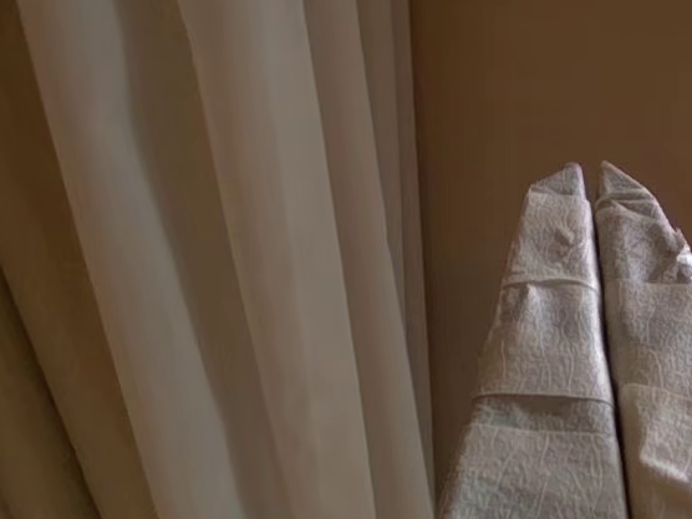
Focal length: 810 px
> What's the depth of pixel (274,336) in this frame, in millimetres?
roughly 451 mm
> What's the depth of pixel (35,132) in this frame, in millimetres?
roughly 439 mm
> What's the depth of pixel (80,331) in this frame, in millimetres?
roughly 503 mm
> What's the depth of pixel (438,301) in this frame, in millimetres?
roughly 585 mm
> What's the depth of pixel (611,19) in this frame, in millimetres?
roughly 414 mm
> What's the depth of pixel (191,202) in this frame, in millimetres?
roughly 420 mm
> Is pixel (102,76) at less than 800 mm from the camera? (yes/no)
yes
